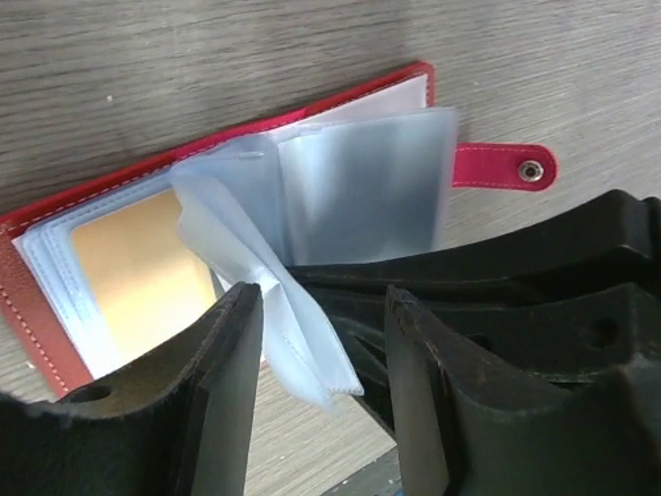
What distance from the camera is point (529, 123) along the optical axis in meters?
0.249

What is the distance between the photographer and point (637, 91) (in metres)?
0.298

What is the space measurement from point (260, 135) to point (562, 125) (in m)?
0.181

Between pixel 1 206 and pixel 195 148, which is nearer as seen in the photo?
pixel 1 206

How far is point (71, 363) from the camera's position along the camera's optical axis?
16.4 centimetres

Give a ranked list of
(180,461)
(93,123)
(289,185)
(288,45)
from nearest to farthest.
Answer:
(180,461)
(93,123)
(288,45)
(289,185)

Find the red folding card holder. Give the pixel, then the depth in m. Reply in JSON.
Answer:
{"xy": [3, 260], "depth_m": 0.136}

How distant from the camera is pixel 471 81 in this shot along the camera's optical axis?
210 millimetres

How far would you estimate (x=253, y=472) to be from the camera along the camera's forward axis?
255 millimetres

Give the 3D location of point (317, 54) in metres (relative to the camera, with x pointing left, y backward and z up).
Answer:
(0.004, -0.162, 0.061)

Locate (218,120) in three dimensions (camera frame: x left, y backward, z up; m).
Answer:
(0.033, -0.154, 0.038)

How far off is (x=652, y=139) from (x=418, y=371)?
0.338 m

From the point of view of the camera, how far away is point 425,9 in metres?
0.178

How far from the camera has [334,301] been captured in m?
0.170

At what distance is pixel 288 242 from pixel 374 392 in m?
0.061

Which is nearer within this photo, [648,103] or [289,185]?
[289,185]

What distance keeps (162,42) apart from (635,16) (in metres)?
0.245

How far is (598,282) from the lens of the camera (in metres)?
0.136
